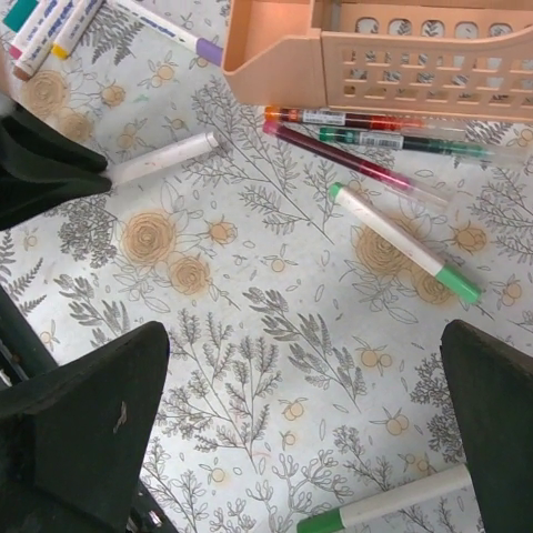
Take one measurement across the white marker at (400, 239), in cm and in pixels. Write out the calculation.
Physical size ~ 12.3 cm
Endpoints: (331, 187), (478, 298)
Size in pixels = sqrt((478 - 331)**2 + (298 - 187)**2) = 184 px
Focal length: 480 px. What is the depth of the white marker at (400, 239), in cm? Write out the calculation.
Depth = focal length * physical size / size in pixels = 480 * 12.3 / 184 = 32.1 cm
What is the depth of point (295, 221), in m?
0.340
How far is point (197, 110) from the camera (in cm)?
35.7
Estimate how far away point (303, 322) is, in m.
0.331
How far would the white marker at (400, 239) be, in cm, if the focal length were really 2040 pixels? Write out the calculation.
Depth = focal length * physical size / size in pixels = 2040 * 12.3 / 184 = 136.4 cm
